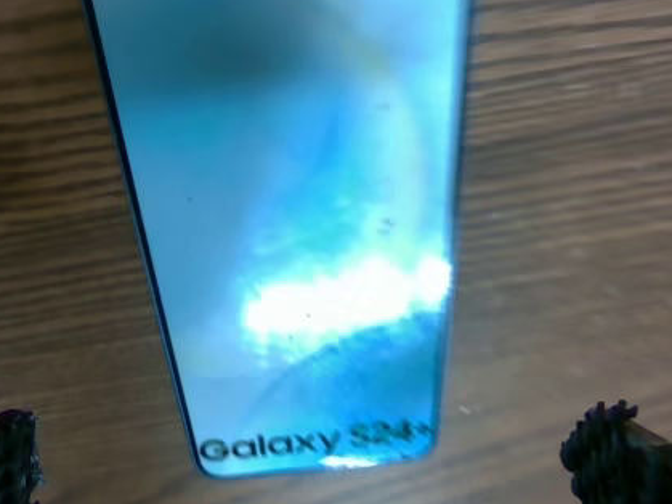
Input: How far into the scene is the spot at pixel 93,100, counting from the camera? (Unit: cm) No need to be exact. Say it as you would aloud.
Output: eleven centimetres
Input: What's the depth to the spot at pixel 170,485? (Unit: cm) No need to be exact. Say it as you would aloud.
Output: seventeen centimetres
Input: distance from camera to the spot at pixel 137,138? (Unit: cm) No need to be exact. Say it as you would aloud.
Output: eleven centimetres
